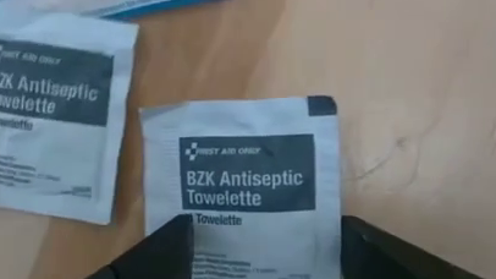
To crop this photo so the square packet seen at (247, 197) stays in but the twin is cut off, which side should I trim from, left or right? left
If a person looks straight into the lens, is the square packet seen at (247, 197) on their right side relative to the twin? no
